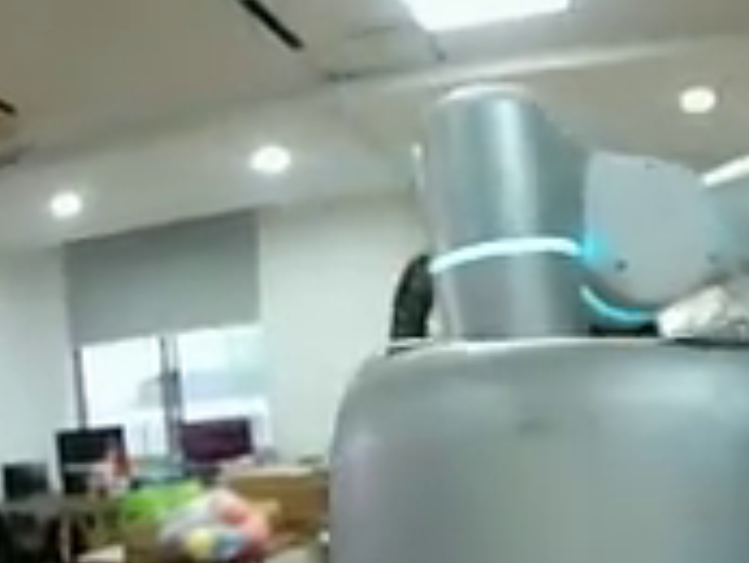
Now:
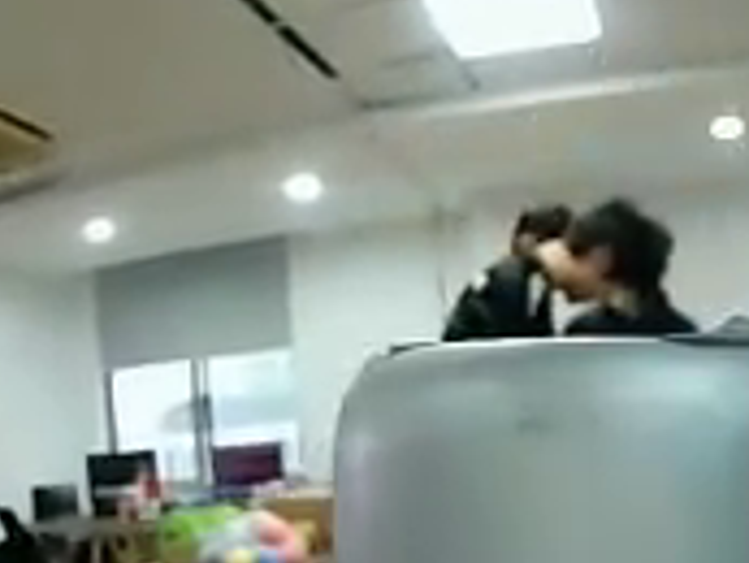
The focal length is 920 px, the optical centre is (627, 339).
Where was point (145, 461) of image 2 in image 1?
[113, 437]
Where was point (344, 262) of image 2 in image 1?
[312, 235]
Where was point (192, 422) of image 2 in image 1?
[161, 397]
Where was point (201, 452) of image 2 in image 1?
[169, 428]
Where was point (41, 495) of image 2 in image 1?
[10, 474]
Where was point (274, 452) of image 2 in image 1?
[243, 427]
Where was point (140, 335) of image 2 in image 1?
[108, 311]
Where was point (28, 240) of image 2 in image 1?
out of view
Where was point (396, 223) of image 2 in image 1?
[364, 195]
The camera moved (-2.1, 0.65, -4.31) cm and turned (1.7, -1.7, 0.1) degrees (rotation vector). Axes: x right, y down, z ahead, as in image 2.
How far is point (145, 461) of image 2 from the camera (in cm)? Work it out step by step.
Same point in image 1: (113, 437)
Lens distortion: too large to triangulate
Depth by eye ≈ 486.5 cm
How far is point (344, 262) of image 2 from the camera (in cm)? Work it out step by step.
Same point in image 1: (312, 235)
Lens distortion: too large to triangulate
Depth by eye ≈ 512.5 cm
